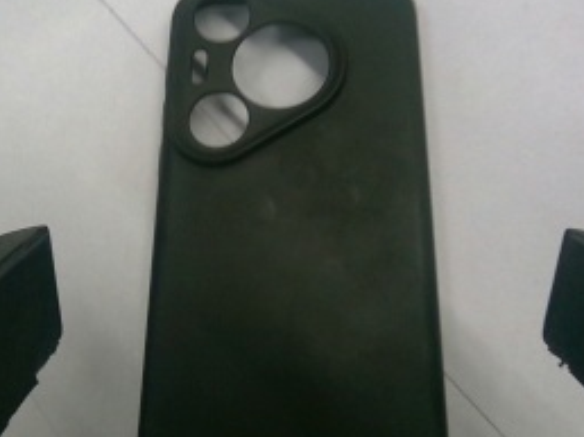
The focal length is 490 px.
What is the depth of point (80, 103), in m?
0.163
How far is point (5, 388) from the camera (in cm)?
7.1
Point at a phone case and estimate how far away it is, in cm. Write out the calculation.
Location: (297, 254)
Opposite edges: (155, 234), (431, 234)
Apparent size = 431 − 155 = 276 px
True size ≈ 7.6 cm
Distance from the camera = focal length × true size / apparent size = 490 × 7.6 / 276 = 13.5 cm
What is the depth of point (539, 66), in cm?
15.2
